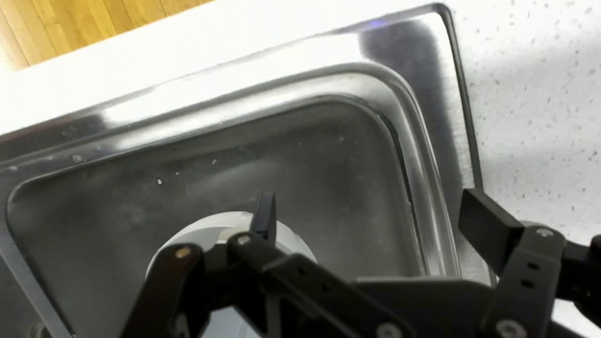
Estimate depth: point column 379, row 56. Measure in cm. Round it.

23 cm

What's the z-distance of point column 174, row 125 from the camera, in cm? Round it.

26 cm

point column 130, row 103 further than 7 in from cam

yes

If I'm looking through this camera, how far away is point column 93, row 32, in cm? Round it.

112 cm

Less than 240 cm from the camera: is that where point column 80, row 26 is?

yes

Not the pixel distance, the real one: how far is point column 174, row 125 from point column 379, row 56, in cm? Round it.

16 cm

